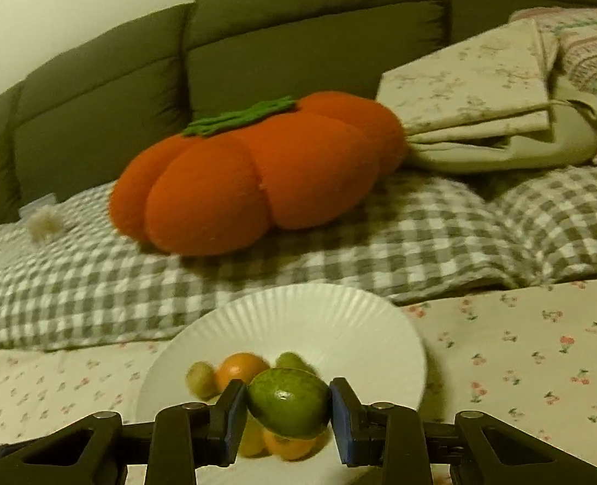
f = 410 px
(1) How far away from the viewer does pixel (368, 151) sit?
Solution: Maybe 38.1 cm.
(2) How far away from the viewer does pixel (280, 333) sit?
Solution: Maybe 33.7 cm.
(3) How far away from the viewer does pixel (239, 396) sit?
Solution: Maybe 11.7 cm.
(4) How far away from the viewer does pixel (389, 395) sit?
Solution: Maybe 24.2 cm.
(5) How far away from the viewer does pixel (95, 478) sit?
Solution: Maybe 5.8 cm.
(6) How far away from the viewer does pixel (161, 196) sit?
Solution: Maybe 37.7 cm.
